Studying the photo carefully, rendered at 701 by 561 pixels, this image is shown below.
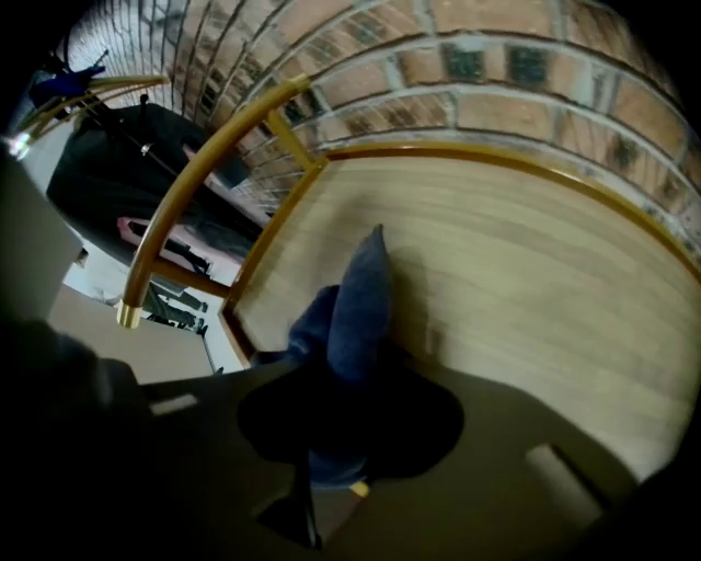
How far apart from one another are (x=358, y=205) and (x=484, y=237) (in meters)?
0.125

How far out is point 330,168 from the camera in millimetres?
229

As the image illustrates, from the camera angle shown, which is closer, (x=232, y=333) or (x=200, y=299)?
(x=232, y=333)

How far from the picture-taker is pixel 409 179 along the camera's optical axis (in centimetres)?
15.6

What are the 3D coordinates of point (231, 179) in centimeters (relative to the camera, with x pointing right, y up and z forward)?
(-47.1, 37.7, 51.4)

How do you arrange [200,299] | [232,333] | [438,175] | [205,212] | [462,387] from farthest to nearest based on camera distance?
[200,299]
[205,212]
[232,333]
[438,175]
[462,387]

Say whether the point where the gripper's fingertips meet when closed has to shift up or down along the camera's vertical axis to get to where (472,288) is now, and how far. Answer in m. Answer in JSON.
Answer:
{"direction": "up", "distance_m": 0.043}

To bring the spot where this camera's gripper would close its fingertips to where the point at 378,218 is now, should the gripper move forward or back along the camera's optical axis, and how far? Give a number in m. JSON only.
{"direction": "forward", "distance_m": 0.048}

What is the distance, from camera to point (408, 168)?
0.531 ft

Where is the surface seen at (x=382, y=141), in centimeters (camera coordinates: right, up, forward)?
(5.3, 22.4, 23.3)

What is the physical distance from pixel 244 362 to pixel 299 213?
19.4cm

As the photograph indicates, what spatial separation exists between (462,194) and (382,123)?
0.604 ft

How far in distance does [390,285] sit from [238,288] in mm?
207

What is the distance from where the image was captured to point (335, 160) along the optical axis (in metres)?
0.231

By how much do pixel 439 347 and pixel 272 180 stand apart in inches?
27.77

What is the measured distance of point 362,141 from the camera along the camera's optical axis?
25.0 cm

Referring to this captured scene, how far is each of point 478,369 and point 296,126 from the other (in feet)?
1.495

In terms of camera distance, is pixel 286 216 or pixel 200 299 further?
pixel 200 299

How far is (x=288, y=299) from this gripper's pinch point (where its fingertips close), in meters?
0.087

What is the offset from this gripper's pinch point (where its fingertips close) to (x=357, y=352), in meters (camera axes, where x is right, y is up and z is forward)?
(0.011, 0.009, -0.017)

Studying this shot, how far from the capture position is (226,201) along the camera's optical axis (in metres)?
0.454

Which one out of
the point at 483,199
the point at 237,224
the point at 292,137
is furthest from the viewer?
the point at 237,224

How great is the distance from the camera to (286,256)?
0.193 meters

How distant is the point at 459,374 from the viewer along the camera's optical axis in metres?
0.084

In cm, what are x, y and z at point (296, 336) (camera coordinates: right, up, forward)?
(-4.0, -4.6, 11.4)

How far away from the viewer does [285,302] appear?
0.544ft

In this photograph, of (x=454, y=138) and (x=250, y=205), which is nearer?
(x=454, y=138)
